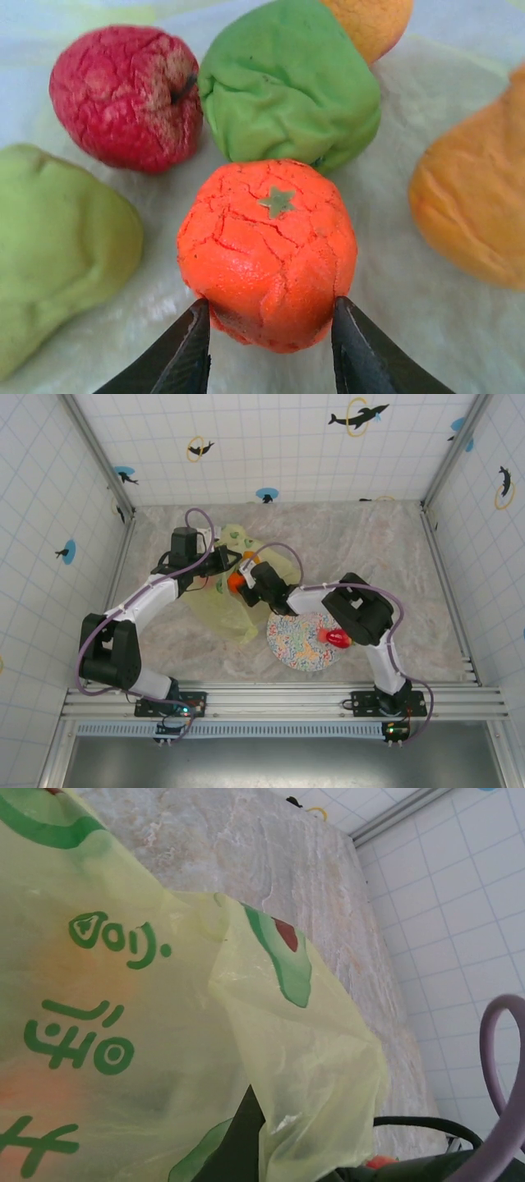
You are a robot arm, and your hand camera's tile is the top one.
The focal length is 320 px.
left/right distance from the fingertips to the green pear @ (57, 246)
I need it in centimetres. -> left: 7 cm
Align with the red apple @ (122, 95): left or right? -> left
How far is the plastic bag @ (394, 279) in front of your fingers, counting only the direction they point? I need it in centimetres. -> 3 cm
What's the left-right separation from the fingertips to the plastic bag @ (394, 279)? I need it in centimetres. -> right: 5 cm
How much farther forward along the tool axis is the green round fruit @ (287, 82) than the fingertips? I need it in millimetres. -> 47 mm
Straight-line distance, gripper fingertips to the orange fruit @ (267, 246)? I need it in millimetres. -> 22 mm
